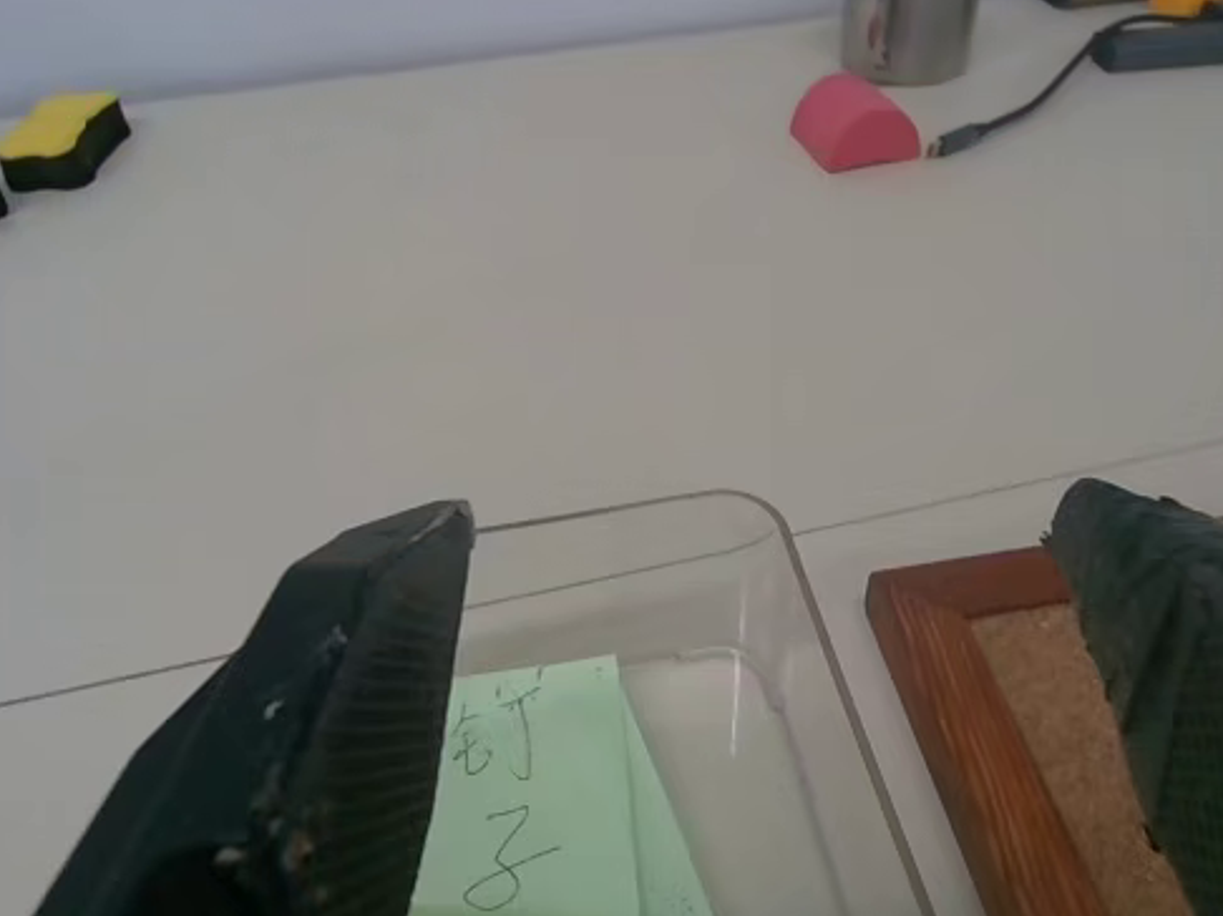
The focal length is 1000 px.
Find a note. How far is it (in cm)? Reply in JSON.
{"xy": [529, 834], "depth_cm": 20.8}
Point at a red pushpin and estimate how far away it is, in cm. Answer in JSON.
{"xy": [849, 124], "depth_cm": 47.3}
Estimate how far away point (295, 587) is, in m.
0.08
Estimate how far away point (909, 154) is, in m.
0.49
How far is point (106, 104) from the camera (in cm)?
51.5
